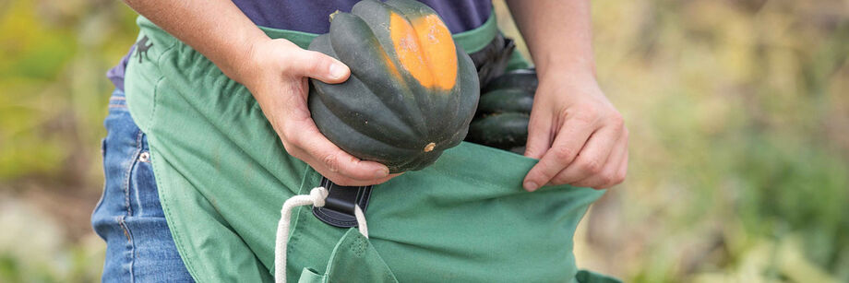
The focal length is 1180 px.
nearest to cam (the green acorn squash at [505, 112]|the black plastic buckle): The black plastic buckle.
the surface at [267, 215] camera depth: 879mm.
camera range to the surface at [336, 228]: 872mm.
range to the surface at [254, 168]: 885mm.
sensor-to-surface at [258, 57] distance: 814mm.
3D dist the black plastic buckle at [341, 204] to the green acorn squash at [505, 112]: 214mm.
